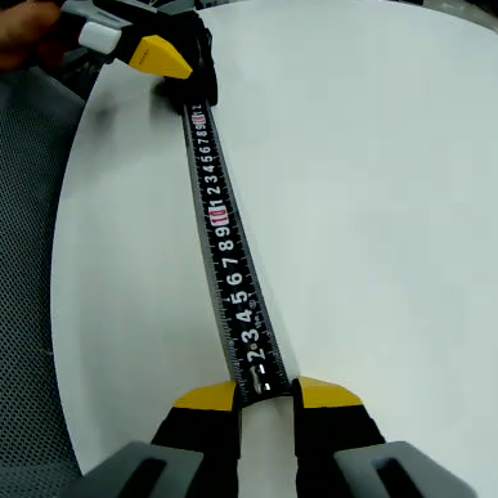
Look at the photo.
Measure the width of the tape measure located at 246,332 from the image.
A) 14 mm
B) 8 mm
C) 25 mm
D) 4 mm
C)
